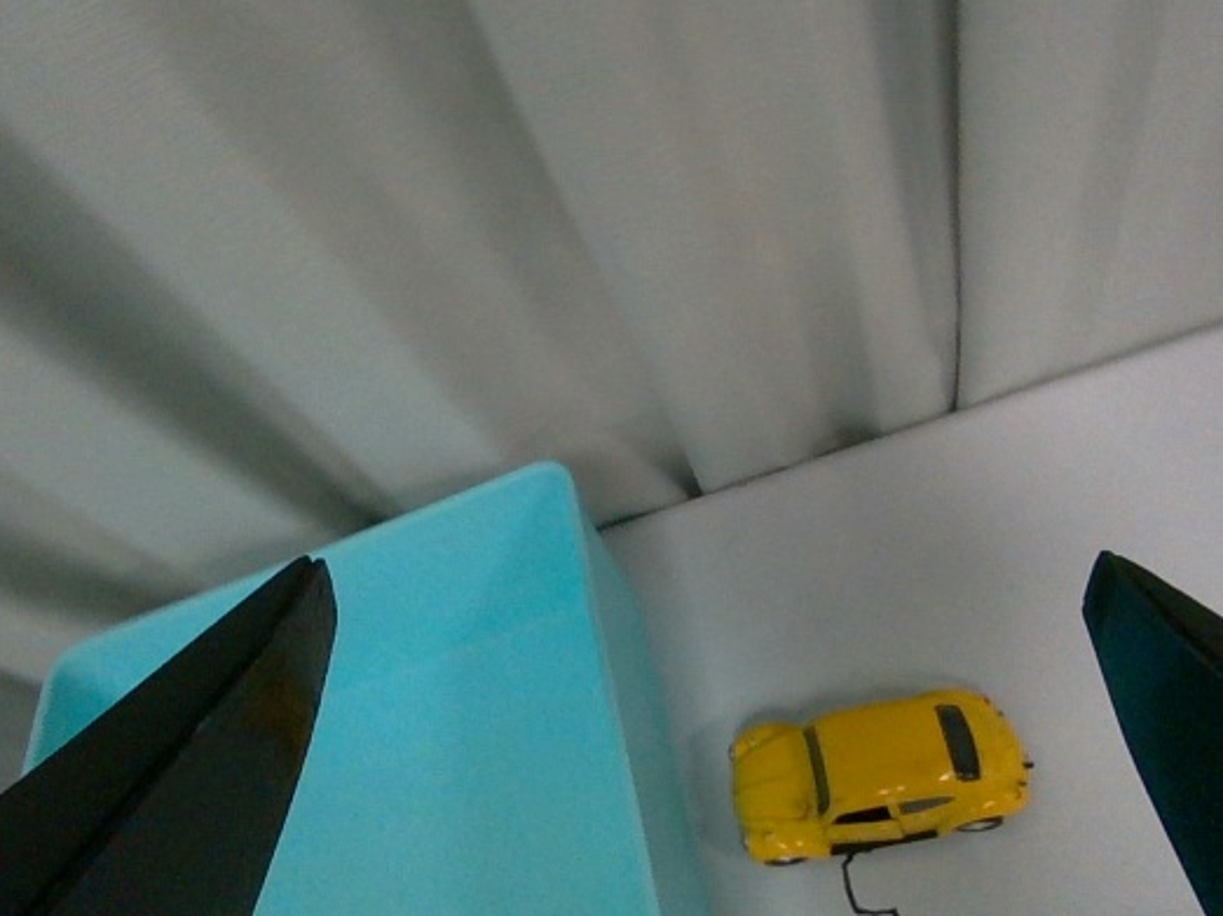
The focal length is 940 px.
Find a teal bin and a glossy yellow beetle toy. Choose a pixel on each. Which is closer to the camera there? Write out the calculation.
Teal bin: at (495, 774), depth ~ 40.3 cm
Glossy yellow beetle toy: at (926, 764), depth ~ 32.0 cm
Depths: 32.0 < 40.3
Answer: glossy yellow beetle toy
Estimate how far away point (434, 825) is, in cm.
39.9
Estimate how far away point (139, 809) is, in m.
0.066
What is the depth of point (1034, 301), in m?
0.376
